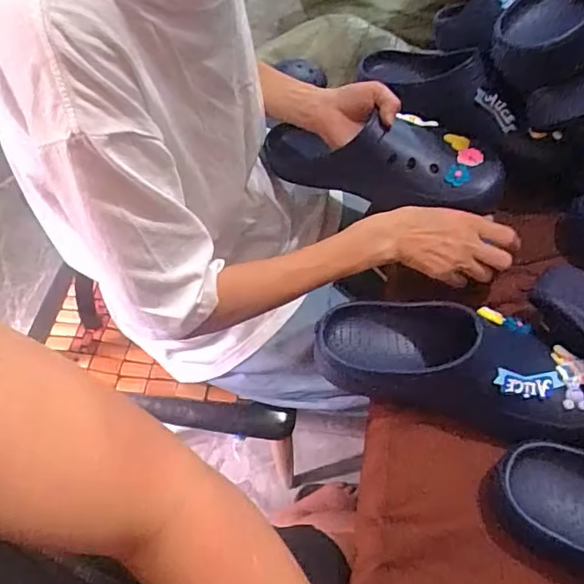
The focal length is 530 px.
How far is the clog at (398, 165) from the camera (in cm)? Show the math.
Endpoints: (264, 160), (503, 166)
Actual size ≈ 28.7 cm
Apparent size = √((503 − 264)² + (166 − 160)²) = 239 px
Distance from the camera = focal length × actual size ÷ apparent size = 530 × 28.7 ÷ 239 = 63.6 cm
